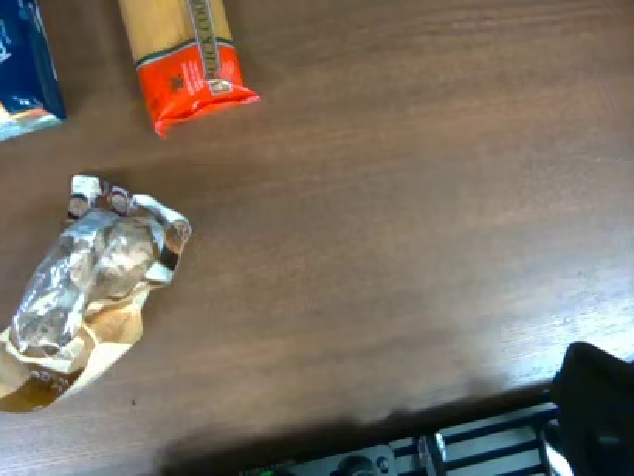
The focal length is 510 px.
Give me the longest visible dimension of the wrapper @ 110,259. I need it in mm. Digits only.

180

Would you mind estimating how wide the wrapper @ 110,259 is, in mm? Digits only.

90

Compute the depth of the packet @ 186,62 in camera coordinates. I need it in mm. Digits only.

394

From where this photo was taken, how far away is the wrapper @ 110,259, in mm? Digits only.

362

